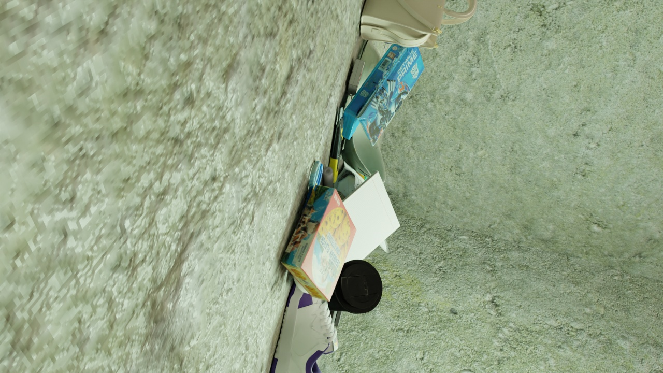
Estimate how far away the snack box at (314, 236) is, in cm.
78.5
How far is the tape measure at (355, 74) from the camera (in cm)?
91.7
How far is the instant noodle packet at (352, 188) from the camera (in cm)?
110.4
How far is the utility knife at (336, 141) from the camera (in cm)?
93.1
